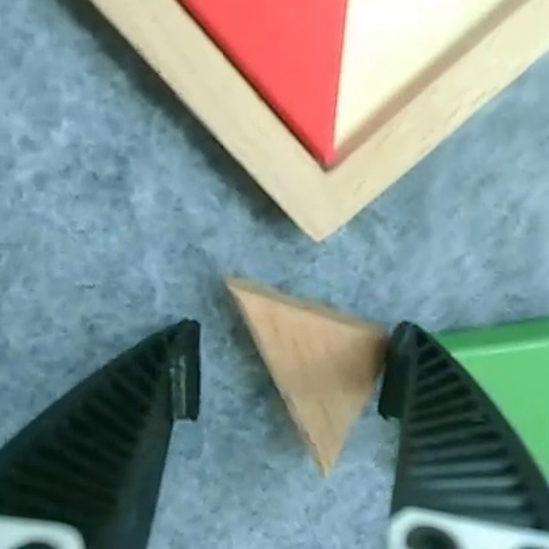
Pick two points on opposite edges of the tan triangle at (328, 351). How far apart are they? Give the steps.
Actual size ≈ 2.5 cm
Edges: (273, 379), (381, 326)
Size in pixels = √((381 − 273)² + (379 − 326)²) = 120 px
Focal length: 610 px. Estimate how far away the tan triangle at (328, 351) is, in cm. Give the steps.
Distance = focal length × actual size ÷ size in pixels = 610 × 2.5 ÷ 120 = 12.7 cm
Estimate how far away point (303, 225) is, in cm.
11.0
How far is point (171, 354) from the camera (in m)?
0.109
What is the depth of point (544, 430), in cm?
12.7
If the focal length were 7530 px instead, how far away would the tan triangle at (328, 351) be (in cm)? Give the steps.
Distance = focal length × actual size ÷ size in pixels = 7530 × 2.5 ÷ 120 = 156.9 cm
